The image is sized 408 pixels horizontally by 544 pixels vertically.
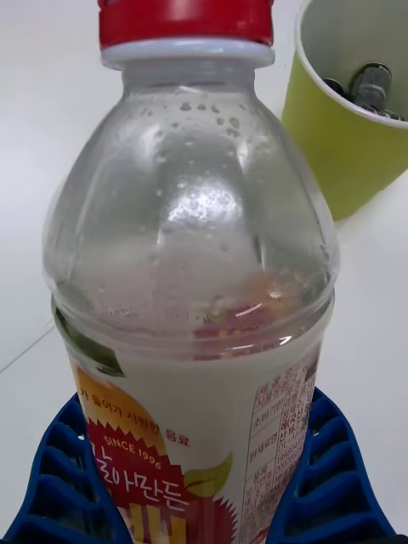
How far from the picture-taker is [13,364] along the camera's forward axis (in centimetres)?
42.6

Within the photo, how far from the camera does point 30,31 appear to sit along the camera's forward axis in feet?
2.033

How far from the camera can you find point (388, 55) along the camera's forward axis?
413 millimetres

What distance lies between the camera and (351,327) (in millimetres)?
459

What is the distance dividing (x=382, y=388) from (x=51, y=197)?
54.2cm

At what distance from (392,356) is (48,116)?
64.2cm

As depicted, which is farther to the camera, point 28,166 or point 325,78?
point 28,166

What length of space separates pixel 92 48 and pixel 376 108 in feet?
1.667

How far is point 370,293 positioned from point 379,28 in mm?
331

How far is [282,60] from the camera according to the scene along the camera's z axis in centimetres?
60.5

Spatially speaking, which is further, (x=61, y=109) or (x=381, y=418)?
(x=61, y=109)

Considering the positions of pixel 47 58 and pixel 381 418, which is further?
pixel 47 58

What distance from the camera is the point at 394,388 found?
0.436 m

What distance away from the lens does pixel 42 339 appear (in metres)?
0.435

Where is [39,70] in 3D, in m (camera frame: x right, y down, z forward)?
(-0.289, -0.361, 0.586)

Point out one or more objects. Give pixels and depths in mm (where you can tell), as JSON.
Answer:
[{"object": "can", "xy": [371, 84], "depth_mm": 406}, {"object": "clear bottle", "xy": [191, 280]}]

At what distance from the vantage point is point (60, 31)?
619mm

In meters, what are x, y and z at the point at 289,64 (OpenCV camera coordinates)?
(0.157, -0.381, 0.601)
